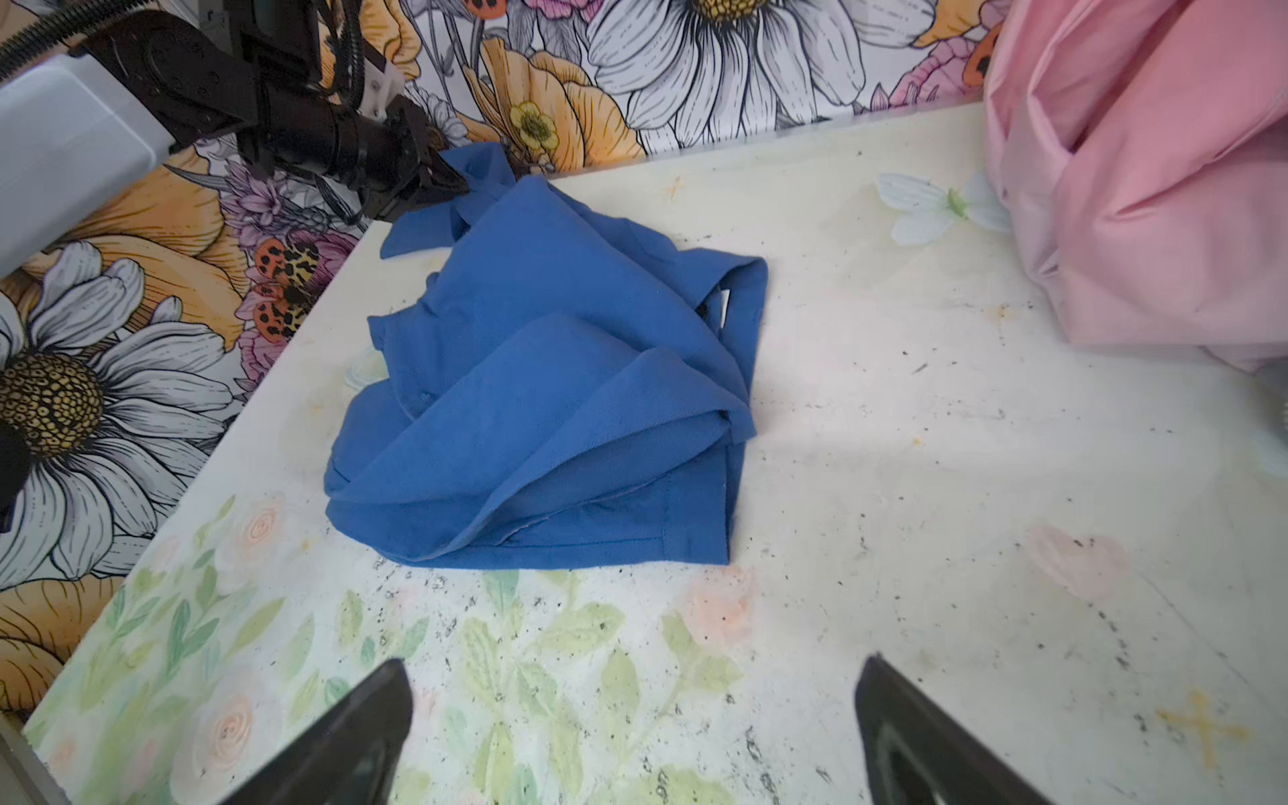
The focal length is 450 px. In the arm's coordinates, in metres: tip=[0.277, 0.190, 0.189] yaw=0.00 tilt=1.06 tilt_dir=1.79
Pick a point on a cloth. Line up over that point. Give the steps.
Cloth: at (544, 390)
Spot straight below the gripper: (752, 705)
Gap right in the picture ≈ -0.095 m
Gap up in the picture ≈ 0.163 m
Picture right, in the arm's axes = (cos(yaw), sin(yaw)) = (cos(0.00), sin(0.00)) = (1.000, 0.000)
Picture up, in the arm's axes = (-sin(yaw), cos(yaw)) = (0.000, 1.000)
Move = gap right × picture right + gap up × picture up = -0.095 × (1.000, 0.000) + 0.163 × (0.000, 1.000) = (-0.095, 0.163) m
Target = tip + move = (0.277, 0.190) + (-0.095, 0.163) = (0.182, 0.353) m
Length of the move = √((-0.095)² + 0.163²) = 0.189 m
Lined up before moving (within 0.02 m)? 0.189 ≥ 0.02, so no
